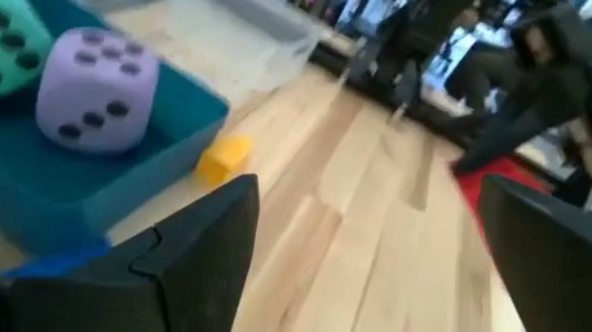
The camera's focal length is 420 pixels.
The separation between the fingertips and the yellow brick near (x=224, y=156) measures 30.0 cm.
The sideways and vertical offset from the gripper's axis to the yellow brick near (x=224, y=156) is 11.6 cm left and 10.9 cm down.
